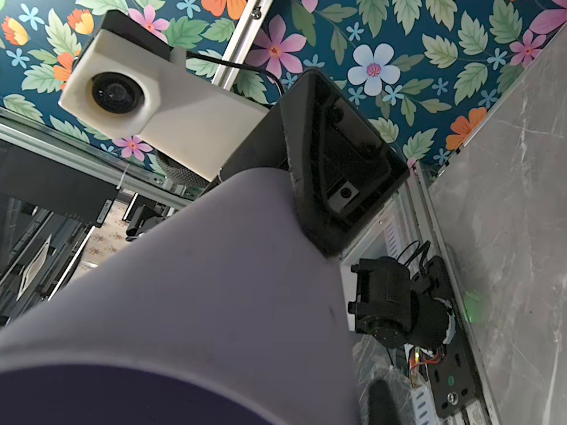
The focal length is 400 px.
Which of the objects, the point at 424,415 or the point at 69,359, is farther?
the point at 424,415

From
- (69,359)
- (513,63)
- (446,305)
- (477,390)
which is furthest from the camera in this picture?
(513,63)

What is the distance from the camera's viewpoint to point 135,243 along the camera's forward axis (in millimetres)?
97

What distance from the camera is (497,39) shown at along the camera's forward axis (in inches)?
22.76

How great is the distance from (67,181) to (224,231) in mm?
905

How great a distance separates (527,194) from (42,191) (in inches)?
35.96

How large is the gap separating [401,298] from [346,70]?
36.6 centimetres

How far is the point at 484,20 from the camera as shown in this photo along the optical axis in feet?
1.845

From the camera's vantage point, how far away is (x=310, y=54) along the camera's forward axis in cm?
63.2

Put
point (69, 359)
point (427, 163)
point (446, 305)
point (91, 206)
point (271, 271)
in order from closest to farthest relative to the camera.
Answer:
point (69, 359) → point (271, 271) → point (446, 305) → point (427, 163) → point (91, 206)

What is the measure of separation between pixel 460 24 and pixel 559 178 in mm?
290

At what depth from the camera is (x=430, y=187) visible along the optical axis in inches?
26.37

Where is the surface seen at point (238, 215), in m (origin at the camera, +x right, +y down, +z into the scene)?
(-0.011, 0.000, 0.117)

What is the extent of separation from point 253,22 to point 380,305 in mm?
419

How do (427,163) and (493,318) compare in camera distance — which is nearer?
(493,318)

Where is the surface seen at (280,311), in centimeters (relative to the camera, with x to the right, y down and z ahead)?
(0.0, 1.9, 8.4)

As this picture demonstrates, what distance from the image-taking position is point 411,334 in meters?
0.491

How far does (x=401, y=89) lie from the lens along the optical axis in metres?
0.651

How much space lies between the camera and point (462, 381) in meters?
0.458

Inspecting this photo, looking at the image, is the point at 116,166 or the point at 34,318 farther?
the point at 116,166

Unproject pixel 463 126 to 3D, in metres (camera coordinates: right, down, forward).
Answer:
(0.338, -0.151, 0.683)

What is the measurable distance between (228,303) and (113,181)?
76.7 cm

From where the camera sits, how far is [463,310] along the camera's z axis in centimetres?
50.5
